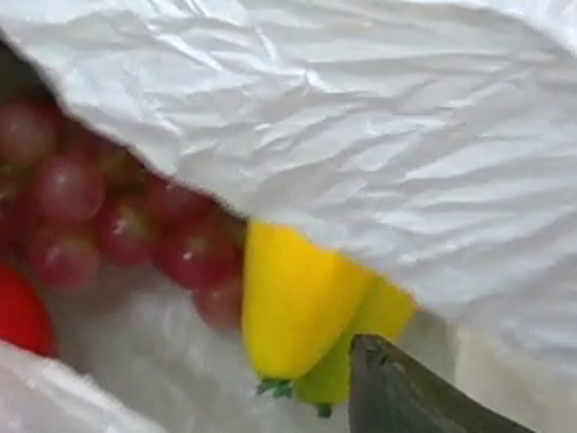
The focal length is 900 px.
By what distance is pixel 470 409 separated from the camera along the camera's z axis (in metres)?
0.112

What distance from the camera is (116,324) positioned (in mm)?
256

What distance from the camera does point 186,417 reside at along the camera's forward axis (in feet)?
0.816

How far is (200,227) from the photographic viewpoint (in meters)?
0.227

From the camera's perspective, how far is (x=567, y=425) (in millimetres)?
229

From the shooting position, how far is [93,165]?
22.6cm

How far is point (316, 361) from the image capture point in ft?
0.613

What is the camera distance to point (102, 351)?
0.834 feet

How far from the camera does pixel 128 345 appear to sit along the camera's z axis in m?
0.254
